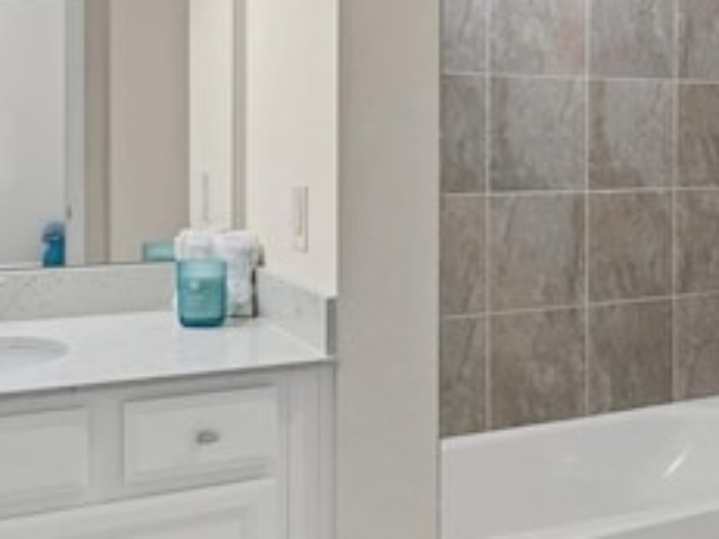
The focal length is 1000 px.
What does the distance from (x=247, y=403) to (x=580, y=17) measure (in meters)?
1.78

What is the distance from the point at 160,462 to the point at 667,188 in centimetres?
205

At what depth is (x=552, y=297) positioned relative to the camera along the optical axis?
3111 mm

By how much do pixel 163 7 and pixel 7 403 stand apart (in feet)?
3.43

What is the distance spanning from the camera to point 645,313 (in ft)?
10.7

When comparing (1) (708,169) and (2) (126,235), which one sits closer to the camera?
(2) (126,235)

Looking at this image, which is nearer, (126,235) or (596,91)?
(126,235)

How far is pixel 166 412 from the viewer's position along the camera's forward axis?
5.93 ft

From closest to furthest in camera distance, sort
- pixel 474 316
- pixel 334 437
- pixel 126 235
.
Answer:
1. pixel 334 437
2. pixel 126 235
3. pixel 474 316

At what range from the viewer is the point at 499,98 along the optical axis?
2.95 m

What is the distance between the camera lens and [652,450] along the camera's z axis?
325 centimetres

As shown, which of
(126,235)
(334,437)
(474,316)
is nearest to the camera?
(334,437)

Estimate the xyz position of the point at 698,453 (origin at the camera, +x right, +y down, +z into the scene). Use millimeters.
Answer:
(1093, 578, 3258)

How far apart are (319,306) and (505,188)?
1.26m

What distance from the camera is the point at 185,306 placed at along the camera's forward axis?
2123 mm

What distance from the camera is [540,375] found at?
3.13m

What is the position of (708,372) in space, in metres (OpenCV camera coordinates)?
(1.18, 0.34, 3.40)

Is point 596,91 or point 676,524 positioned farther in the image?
point 596,91

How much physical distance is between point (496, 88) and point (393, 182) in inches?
46.0

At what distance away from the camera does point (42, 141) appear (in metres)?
2.28

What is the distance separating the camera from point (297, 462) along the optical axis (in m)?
1.91

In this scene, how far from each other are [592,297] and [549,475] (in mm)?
557

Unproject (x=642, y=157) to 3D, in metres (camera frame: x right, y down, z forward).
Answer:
(0.92, -0.37, 3.18)
